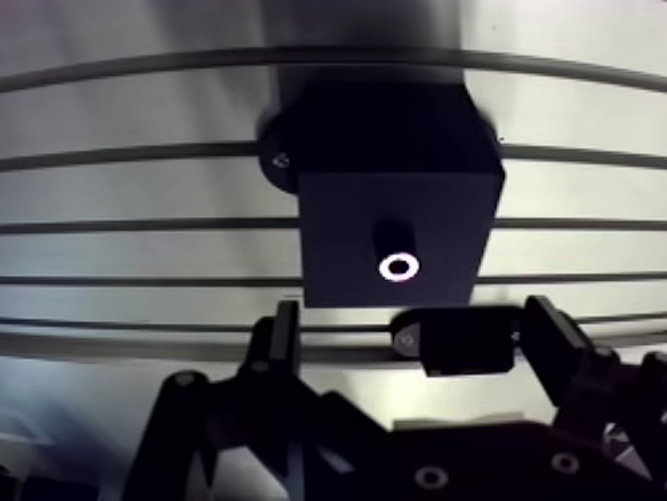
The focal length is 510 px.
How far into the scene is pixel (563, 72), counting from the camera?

21.8cm, roughly.

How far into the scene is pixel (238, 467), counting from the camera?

52.4cm, roughly.

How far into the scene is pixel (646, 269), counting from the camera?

31.7cm, roughly.

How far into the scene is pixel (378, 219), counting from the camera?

18.8cm, roughly.

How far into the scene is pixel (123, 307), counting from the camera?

33.6cm, roughly.

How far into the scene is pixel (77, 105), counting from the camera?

22.2cm, roughly.

